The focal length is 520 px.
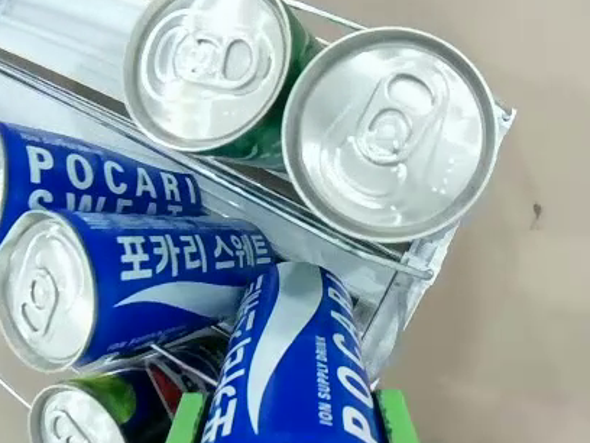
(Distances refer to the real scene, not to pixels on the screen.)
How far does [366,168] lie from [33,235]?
9.9cm

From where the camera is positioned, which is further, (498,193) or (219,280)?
(498,193)

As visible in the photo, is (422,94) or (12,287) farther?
(12,287)

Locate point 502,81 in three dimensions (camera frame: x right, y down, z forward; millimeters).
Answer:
(105, -72, 246)

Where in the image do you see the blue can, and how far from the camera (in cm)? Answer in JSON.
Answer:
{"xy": [285, 403], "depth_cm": 11.3}

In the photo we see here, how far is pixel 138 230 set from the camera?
0.17 m

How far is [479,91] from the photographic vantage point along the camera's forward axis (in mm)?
117

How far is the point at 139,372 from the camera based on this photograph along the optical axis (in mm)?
192

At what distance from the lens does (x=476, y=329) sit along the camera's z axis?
252 mm

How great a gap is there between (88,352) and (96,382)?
0.152 ft

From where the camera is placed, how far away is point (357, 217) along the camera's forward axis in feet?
0.41

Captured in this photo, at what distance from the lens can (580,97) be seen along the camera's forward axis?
23.4cm

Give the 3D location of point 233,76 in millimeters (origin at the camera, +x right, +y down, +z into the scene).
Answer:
(-16, -38, 132)

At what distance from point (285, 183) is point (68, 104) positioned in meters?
0.16

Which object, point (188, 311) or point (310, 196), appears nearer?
point (310, 196)

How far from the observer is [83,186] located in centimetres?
18.6

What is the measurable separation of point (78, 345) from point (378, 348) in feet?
0.55

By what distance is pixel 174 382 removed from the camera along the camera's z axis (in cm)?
19.9
